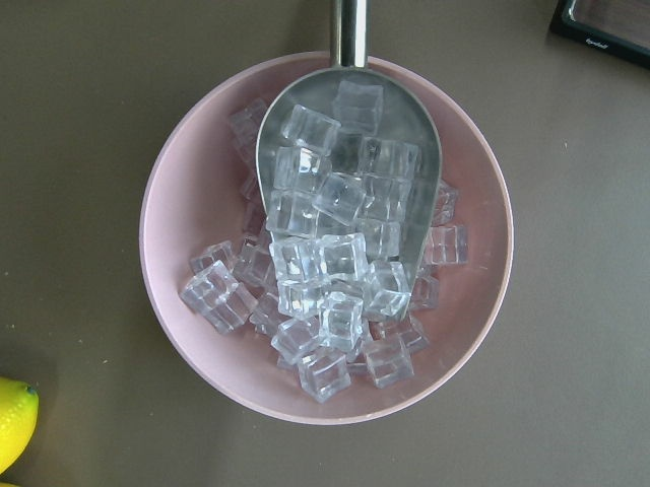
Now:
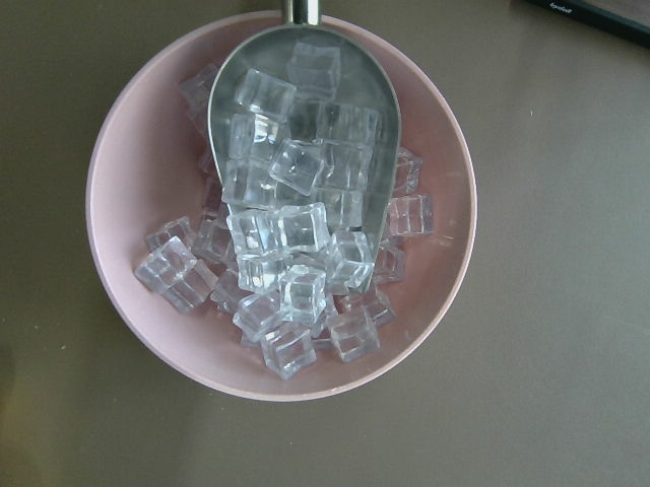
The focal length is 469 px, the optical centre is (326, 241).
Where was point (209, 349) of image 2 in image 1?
[248, 370]
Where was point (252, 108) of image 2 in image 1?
[298, 142]
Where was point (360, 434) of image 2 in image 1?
[388, 458]
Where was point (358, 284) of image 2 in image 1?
[394, 312]
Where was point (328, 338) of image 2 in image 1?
[363, 363]
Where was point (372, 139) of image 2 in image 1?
[411, 172]
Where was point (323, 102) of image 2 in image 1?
[365, 137]
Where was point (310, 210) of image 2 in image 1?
[351, 241]
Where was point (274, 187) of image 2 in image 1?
[316, 216]
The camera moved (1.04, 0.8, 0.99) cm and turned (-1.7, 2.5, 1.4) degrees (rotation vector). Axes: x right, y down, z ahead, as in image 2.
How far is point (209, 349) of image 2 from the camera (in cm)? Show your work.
Same point in image 1: (248, 370)
Lens distortion: small
Corrected for the turn = (248, 370) rotated by (1.7, -2.5, -1.4) degrees = (231, 358)
Shift in x = 231 - 209 = 22 px
Pixels from centre = 231 - 326 = -95 px
Depth = (focal length * move right - pixels from centre * move ahead) / shift = (469 * 1.04 - (-95) * 0.99) / 22 = (487.76 - (-94.05)) / 22 = 581.81 / 22 = 26.4 cm
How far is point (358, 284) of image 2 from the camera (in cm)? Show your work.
Same point in image 1: (394, 312)
Lens distortion: small
Corrected for the turn = (394, 312) rotated by (1.7, -2.5, -1.4) degrees = (375, 296)
Shift in x = 375 - 358 = 17 px
Pixels from centre = 375 - 326 = 49 px
Depth = (focal length * move right - pixels from centre * move ahead) / shift = (469 * 1.04 - 49 * 0.99) / 17 = (487.76 - 48.51) / 17 = 439.25 / 17 = 25.8 cm
